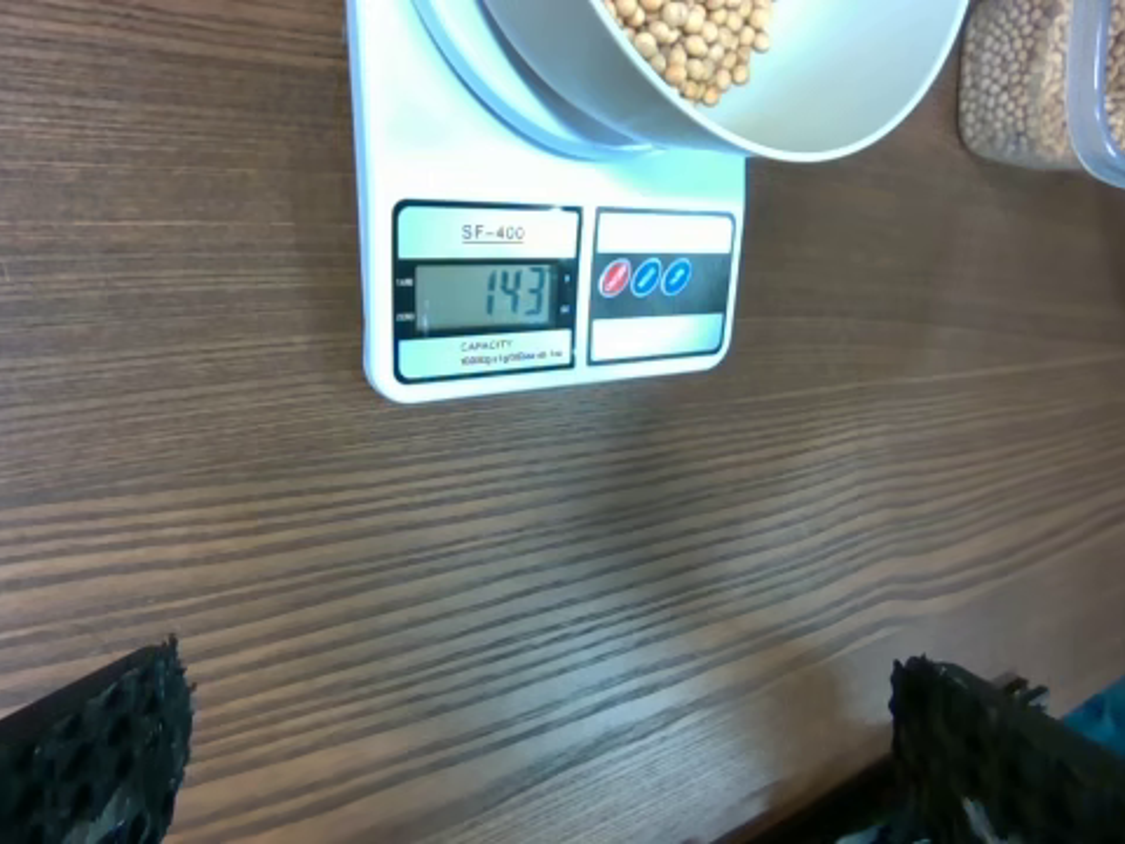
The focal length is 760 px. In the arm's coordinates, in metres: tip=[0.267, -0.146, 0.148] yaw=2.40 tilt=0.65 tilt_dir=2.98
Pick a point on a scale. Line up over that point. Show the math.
Scale: at (549, 230)
Going straight down, the gripper lands at: (271, 477)
Offset right in the picture: about 0.086 m
Offset up in the picture: about 0.078 m
Picture right, in the arm's axes = (cos(yaw), sin(yaw)) = (cos(2.40), sin(2.40)) = (-0.737, 0.675)
Picture up, in the arm's axes = (-sin(yaw), cos(yaw)) = (-0.675, -0.737)
Move = offset right * picture right + offset up * picture up = 0.086 * (-0.737, 0.675) + 0.078 * (-0.675, -0.737) = (-0.116, 0.001) m
New position = tip + move = (0.267, -0.146) + (-0.116, 0.001) = (0.151, -0.145) m
Length of the move = sqrt((-0.116)^2 + 0.001^2) = 0.116 m
Lined up before moving (within 0.02 m)? 0.116 >= 0.02, so no
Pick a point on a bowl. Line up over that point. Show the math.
Bowl: at (847, 69)
Going straight down, the gripper lands at: (271, 477)
Offset right in the picture: about 0.159 m
Offset up in the picture: about 0.127 m
Picture right, in the arm's axes = (cos(yaw), sin(yaw)) = (cos(2.40), sin(2.40)) = (-0.737, 0.675)
Picture up, in the arm's axes = (-sin(yaw), cos(yaw)) = (-0.675, -0.737)
Move = offset right * picture right + offset up * picture up = 0.159 * (-0.737, 0.675) + 0.127 * (-0.675, -0.737) = (-0.203, 0.014) m
New position = tip + move = (0.267, -0.146) + (-0.203, 0.014) = (0.064, -0.132) m
Length of the move = sqrt((-0.203)^2 + 0.014^2) = 0.203 m
Lined up before moving (within 0.02 m)? 0.203 >= 0.02, so no
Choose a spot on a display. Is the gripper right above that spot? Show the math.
Display: at (472, 294)
Going straight down, the gripper lands at: (271, 477)
Offset right in the picture: about 0.059 m
Offset up in the picture: about 0.057 m
Picture right, in the arm's axes = (cos(yaw), sin(yaw)) = (cos(2.40), sin(2.40)) = (-0.737, 0.675)
Picture up, in the arm's axes = (-sin(yaw), cos(yaw)) = (-0.675, -0.737)
Move = offset right * picture right + offset up * picture up = 0.059 * (-0.737, 0.675) + 0.057 * (-0.675, -0.737) = (-0.082, -0.002) m
New position = tip + move = (0.267, -0.146) + (-0.082, -0.002) = (0.185, -0.148) m
Length of the move = sqrt((-0.082)^2 + (-0.002)^2) = 0.082 m
Lined up (within 0.02 m)? 0.082 >= 0.02, so no
